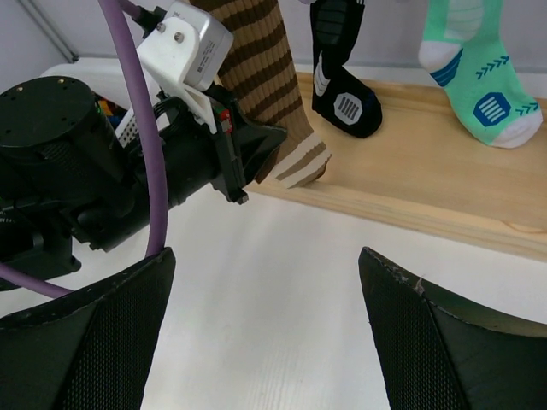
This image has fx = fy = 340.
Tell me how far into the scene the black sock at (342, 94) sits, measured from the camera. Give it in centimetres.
53.8
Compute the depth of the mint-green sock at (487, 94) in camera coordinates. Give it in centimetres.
48.8
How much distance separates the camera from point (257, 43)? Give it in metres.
0.261
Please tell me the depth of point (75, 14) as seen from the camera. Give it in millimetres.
786
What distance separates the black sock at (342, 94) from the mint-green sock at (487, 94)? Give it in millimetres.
211
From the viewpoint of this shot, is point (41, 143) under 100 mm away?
no
